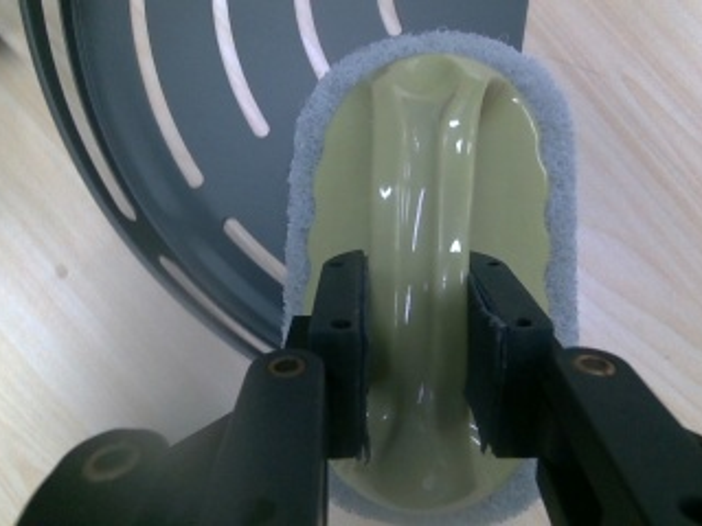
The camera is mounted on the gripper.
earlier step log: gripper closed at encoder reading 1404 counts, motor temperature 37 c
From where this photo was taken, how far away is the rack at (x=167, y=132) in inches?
9.2 in
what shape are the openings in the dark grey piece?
they're long, narrow slots with rounded ends, some of them curved.
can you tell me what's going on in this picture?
a black two-fingered gripper is around the green handle of a scrubber with a grey-blue pad, with a dark slotted tray beside it on a light wood-look surface.
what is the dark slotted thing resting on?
it's resting on a light wood-look surface.
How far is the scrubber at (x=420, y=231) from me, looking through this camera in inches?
3.6 in
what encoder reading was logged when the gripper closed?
1404 counts
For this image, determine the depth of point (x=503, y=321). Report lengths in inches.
3.0 in
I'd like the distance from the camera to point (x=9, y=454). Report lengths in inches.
9.5 in
